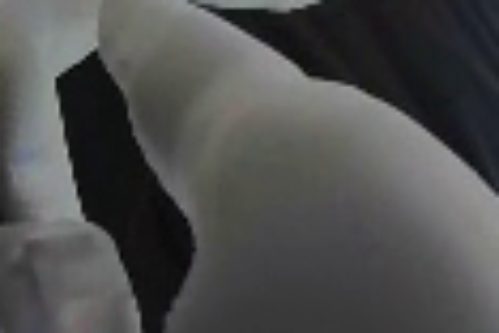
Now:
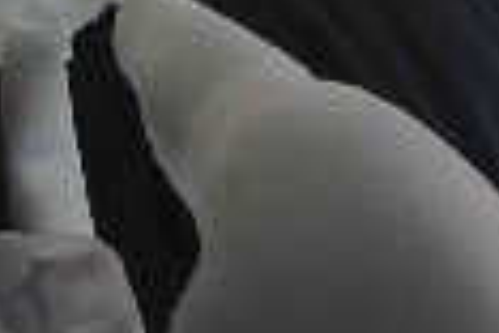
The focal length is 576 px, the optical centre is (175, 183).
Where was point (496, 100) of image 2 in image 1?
[490, 120]
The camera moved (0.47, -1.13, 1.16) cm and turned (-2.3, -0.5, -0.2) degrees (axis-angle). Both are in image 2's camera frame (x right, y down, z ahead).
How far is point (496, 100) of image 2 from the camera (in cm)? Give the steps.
In image 1: (490, 120)
Lens distortion: too large to triangulate
Estimated depth: about 135.1 cm
